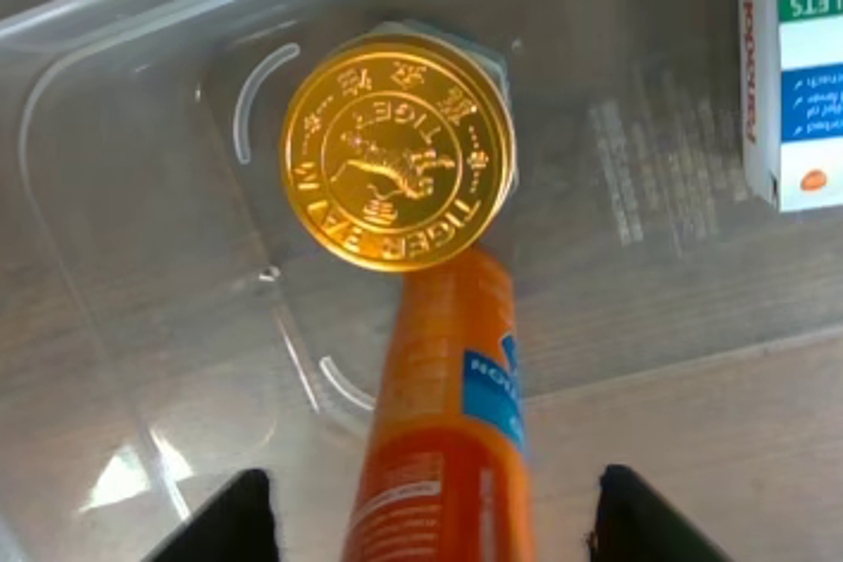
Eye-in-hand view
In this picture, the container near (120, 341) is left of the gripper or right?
Left.
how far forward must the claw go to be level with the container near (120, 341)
10.4cm.
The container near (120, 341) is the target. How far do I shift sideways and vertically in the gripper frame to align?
8.7cm to the left, 4.6cm down.
